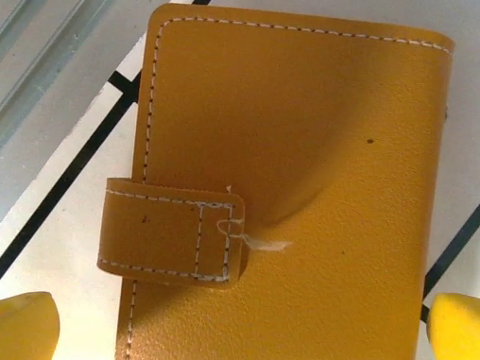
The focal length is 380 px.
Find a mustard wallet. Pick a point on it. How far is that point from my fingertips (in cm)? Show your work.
Where the fingertips would meet: pixel (241, 312), depth: about 9.4 cm
Mustard wallet: pixel (294, 182), depth: about 8.5 cm
Ahead = object depth - fingertip depth = 8.5 - 9.4 = -0.9 cm
Right of the fingertips: about 1.2 cm
Down from the fingertips: about -3.3 cm
Total distance = sqrt(ahead^2 + right^2 + down^2) = sqrt((-0.9)^2 + 1.2^2 + (-3.3)^2) = 3.6 cm
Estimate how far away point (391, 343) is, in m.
0.085
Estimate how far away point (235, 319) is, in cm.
8.6
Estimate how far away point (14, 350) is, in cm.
7.7
